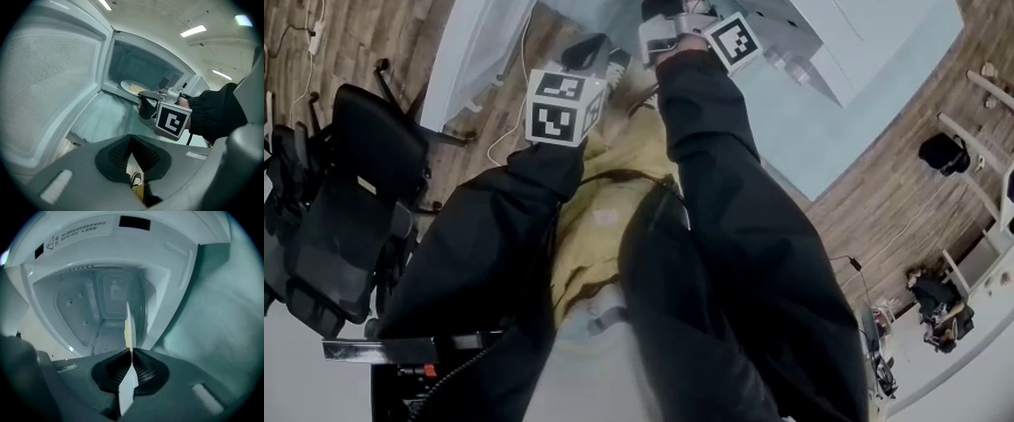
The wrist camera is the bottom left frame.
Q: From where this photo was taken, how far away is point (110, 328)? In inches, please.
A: Around 13.7 in
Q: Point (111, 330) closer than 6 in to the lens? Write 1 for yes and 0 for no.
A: 0
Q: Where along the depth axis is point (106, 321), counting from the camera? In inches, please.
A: Around 14.4 in
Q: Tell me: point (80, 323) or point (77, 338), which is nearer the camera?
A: Point (77, 338)
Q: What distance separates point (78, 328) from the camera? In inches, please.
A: Around 7.0 in
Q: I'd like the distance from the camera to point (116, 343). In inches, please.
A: Around 11.0 in
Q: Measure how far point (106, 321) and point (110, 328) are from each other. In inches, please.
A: Around 2.2 in
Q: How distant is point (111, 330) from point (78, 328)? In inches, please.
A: Around 7.2 in
